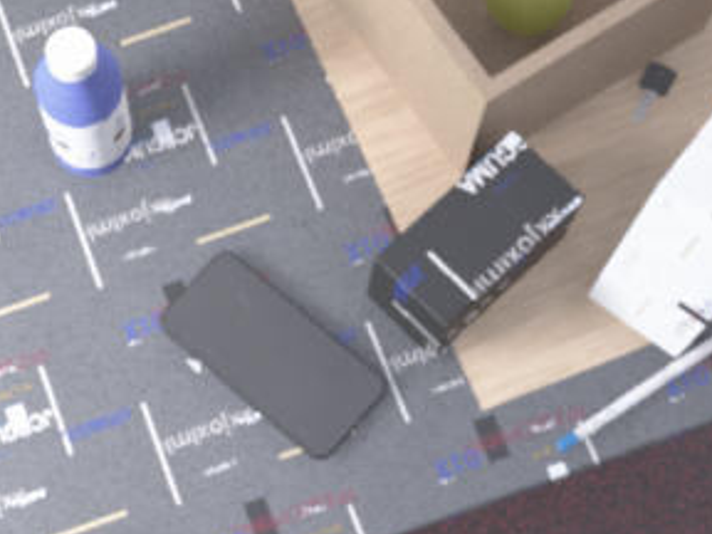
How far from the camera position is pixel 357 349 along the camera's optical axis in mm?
1058

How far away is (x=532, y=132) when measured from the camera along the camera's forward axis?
3.642ft

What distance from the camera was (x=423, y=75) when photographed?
3.472 ft

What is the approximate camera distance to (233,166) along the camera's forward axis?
1096mm

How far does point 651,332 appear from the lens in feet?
3.48

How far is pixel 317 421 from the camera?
40.64 inches

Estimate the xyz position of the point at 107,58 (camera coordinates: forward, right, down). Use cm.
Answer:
(100.2, -15.7, -13.2)

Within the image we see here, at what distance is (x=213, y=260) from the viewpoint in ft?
3.49

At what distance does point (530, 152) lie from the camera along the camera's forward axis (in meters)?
1.03

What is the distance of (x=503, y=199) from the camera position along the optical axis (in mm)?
1015
